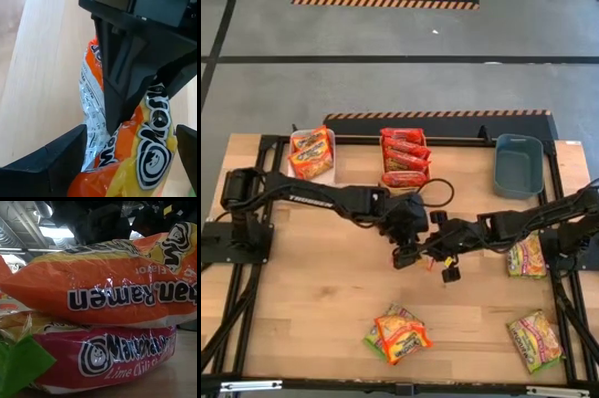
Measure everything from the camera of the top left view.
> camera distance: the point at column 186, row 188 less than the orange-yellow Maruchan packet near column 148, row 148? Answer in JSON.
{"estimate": false}
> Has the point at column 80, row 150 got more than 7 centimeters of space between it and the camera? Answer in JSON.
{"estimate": true}
